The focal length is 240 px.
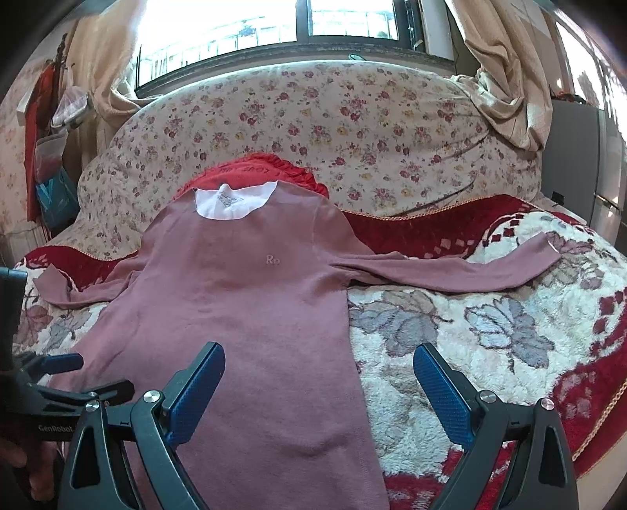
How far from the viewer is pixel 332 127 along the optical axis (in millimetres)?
508

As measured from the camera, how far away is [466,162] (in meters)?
0.493

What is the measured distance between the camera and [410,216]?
0.485 m

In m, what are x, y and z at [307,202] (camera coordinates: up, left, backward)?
(0.131, 0.014, -0.406)

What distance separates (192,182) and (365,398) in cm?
51.9

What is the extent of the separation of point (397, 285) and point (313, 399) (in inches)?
8.53

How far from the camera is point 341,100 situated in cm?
48.3

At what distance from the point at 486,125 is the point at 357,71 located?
39.6 cm

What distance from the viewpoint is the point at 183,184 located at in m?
0.530

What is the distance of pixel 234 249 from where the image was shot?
352mm

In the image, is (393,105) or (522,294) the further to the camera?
(393,105)

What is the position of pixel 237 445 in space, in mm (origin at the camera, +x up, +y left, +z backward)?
(-125, 58, -143)

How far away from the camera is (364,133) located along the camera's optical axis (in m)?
0.510

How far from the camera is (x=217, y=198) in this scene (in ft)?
1.298

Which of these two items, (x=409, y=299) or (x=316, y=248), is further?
(x=316, y=248)

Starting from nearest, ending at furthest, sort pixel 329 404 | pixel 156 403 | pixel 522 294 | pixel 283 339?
pixel 156 403, pixel 329 404, pixel 283 339, pixel 522 294

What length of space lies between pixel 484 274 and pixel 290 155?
0.488m
